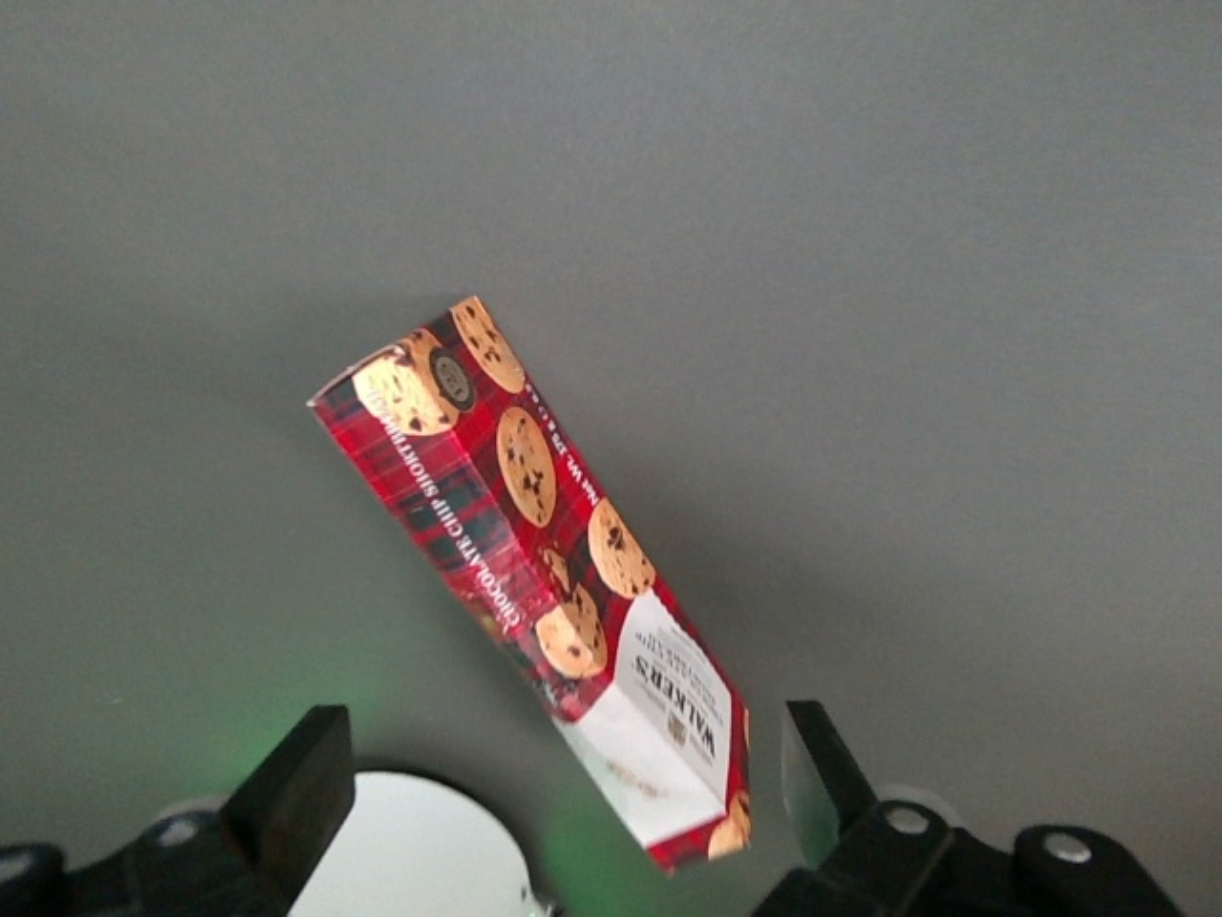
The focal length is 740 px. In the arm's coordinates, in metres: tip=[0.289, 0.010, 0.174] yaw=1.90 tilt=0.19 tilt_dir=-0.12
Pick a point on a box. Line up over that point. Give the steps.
Box: pixel (440, 419)
Going straight down, the gripper lands at: (620, 455)
Error right in the picture ~ -0.051 m
Error up in the picture ~ 0.040 m
Picture right, in the arm's axes = (cos(yaw), sin(yaw)) = (cos(1.90), sin(1.90)) = (-0.323, 0.946)
Picture up, in the arm's axes = (-sin(yaw), cos(yaw)) = (-0.946, -0.323)
Move = error right * picture right + error up * picture up = -0.051 * (-0.323, 0.946) + 0.040 * (-0.946, -0.323) = (-0.021, -0.061) m
Target = tip + move = (0.289, 0.010) + (-0.021, -0.061) = (0.268, -0.051) m
Length of the move = sqrt((-0.021)**2 + (-0.061)**2) = 0.065 m
Lined up before the move (within 0.02 m)? 0.065 >= 0.02, so no
